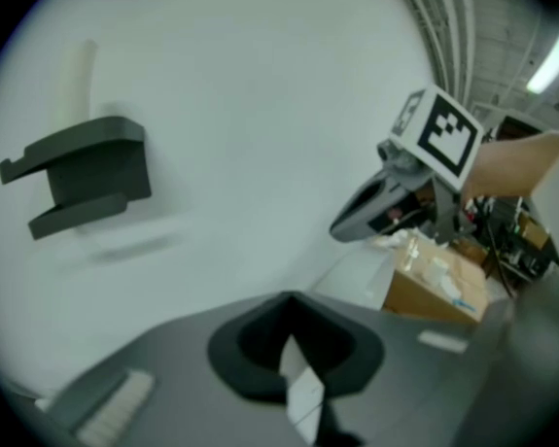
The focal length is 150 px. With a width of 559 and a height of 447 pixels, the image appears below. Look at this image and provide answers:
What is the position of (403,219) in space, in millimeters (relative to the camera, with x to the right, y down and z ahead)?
(124, -4, 118)

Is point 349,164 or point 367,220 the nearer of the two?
point 367,220

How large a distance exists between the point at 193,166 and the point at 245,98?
13.4 centimetres

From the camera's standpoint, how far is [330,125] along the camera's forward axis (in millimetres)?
298

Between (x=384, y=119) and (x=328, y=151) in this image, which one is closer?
(x=328, y=151)

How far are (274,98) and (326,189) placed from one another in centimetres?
25.4

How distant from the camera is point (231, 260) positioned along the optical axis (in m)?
0.30

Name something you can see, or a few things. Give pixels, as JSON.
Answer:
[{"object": "white strip", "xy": [302, 388]}]

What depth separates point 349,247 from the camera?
0.65 meters

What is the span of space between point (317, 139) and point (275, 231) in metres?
0.23

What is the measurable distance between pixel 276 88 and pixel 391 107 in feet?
1.88

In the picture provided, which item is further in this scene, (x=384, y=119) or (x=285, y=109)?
(x=384, y=119)

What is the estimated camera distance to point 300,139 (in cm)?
27.5

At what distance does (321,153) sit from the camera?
320 mm

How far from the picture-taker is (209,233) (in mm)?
253

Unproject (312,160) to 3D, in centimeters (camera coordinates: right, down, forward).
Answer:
(7.5, -14.5, 31.5)

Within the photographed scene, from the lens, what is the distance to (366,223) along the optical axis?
135 mm

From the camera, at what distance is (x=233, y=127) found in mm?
202
